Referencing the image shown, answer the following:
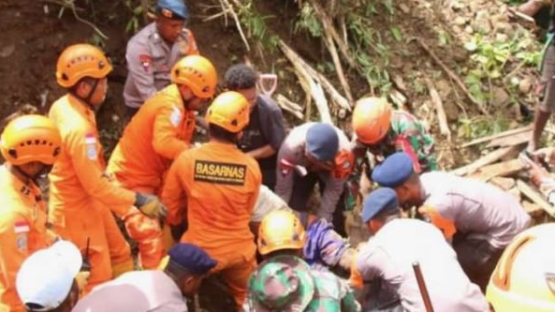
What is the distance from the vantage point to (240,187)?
17.2ft

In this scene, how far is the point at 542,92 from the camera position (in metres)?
7.22

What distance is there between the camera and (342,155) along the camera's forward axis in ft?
20.0

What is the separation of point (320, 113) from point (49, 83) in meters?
2.51

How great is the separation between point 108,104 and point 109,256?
6.14ft

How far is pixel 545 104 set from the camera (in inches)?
284

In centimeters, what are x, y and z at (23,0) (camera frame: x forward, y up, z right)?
(681, 137, -224)

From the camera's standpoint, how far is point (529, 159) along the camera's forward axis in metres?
7.45

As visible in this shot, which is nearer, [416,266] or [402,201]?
[416,266]

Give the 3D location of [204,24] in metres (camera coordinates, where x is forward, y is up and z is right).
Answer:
(7.51, 1.27, -0.71)

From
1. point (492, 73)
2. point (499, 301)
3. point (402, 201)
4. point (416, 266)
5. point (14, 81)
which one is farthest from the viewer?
point (492, 73)

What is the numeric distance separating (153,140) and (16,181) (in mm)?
1297

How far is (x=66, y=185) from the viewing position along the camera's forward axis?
17.0ft

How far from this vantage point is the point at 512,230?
5652mm

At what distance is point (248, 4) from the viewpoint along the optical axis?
740cm

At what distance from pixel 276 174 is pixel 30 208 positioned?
237 centimetres

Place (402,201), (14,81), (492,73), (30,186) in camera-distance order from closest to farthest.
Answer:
(30,186)
(402,201)
(14,81)
(492,73)

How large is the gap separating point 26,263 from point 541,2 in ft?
16.8

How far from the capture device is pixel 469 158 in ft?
26.2

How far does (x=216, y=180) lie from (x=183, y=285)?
2.78ft

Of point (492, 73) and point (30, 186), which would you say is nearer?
point (30, 186)

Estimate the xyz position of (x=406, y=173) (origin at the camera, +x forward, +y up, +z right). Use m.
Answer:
(5.34, -0.12, 0.89)

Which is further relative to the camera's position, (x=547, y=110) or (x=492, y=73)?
(x=492, y=73)
